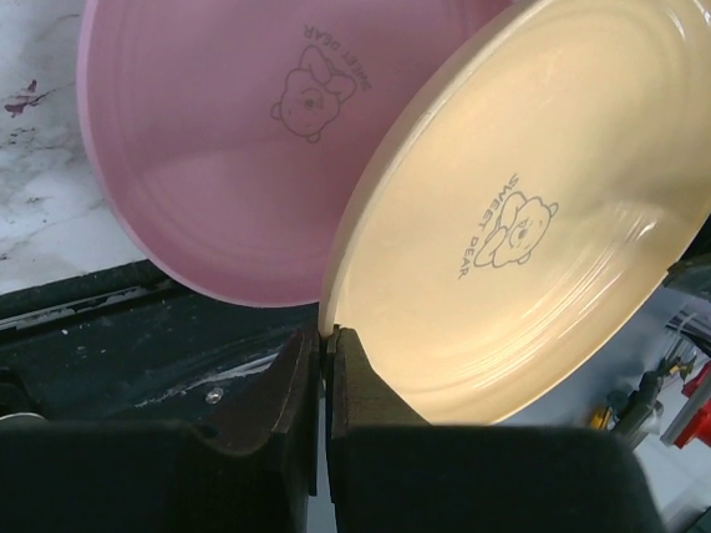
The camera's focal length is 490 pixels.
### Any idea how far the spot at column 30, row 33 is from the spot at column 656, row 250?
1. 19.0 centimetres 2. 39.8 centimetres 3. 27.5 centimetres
3

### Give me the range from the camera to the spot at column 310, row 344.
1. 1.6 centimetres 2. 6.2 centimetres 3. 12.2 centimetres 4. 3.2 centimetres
3

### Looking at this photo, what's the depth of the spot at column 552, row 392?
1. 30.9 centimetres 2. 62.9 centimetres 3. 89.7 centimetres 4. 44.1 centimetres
2

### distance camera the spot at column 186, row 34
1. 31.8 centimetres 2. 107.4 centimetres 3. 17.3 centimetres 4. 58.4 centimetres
3

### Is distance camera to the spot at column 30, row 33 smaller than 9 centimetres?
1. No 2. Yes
1

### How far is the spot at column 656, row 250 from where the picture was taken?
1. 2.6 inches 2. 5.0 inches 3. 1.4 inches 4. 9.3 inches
4

